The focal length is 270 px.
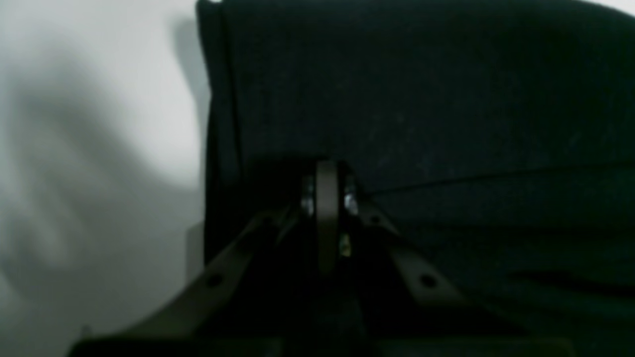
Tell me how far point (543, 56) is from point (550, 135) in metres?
0.041

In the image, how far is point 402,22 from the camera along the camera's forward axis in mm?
136

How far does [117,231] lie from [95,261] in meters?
0.019

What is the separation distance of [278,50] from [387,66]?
0.176 ft

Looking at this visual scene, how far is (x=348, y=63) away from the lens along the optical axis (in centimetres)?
13.2

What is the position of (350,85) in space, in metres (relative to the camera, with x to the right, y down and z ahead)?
(0.014, -0.046, 0.131)

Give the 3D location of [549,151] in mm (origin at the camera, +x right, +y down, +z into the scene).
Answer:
(111, -14, 131)

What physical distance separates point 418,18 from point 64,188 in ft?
0.617

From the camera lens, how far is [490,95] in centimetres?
13.0

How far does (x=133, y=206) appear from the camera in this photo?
12.3 cm

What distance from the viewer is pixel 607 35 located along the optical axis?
138 mm

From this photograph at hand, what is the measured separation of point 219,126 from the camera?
0.413ft

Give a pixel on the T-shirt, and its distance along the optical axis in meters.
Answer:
(447, 99), 0.128 meters

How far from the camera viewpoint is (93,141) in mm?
118

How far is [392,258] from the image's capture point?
70mm
